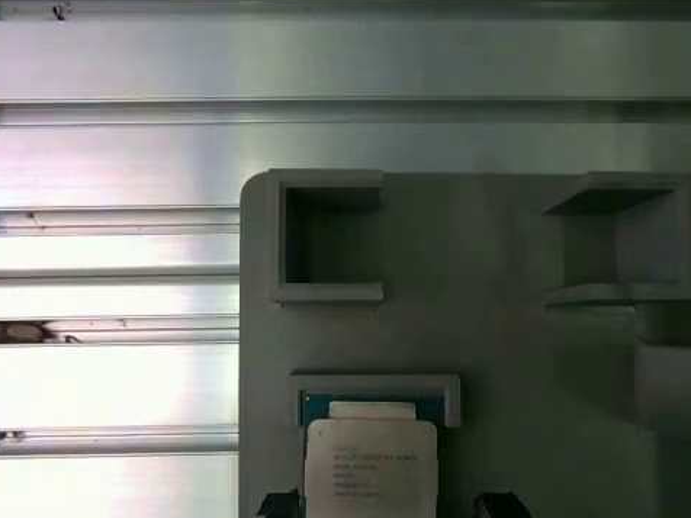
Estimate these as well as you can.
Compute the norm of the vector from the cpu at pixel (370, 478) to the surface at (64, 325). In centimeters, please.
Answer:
12.3 cm.
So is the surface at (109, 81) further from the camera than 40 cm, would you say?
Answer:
No.
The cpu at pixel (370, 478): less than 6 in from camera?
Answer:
No.
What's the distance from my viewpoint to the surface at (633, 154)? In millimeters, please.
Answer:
214 mm.
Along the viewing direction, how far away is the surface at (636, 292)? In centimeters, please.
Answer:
16.6 cm.
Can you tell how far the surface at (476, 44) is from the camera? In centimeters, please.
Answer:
21.9 cm.
